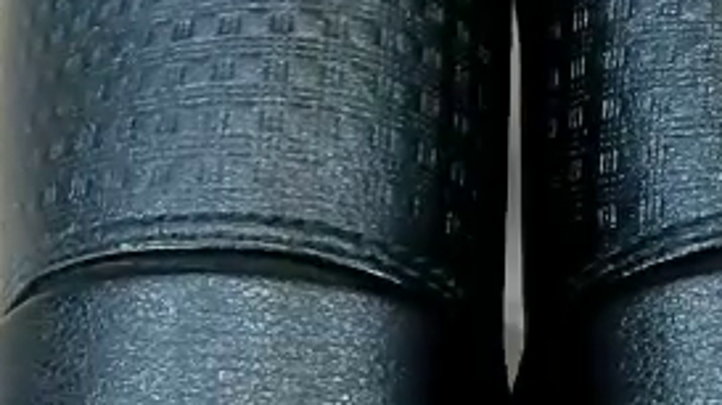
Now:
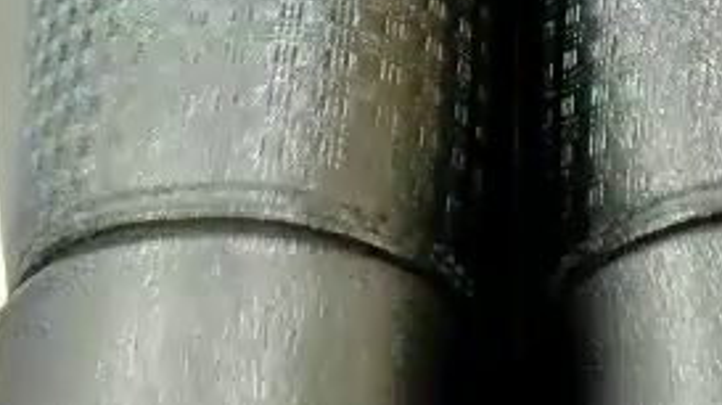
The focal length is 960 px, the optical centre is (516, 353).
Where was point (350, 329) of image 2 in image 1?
moved
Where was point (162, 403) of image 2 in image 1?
moved
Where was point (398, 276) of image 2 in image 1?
moved
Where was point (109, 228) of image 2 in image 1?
moved
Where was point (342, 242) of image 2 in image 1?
moved
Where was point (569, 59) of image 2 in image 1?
moved
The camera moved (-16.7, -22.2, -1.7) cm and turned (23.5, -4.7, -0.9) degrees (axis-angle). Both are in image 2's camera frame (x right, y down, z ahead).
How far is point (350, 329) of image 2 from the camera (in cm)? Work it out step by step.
In image 1: it moved, so can't triangulate
Depth by eye: about 9.5 cm
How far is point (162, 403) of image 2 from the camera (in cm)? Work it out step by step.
In image 1: it moved, so can't triangulate
Depth by eye: about 8.8 cm
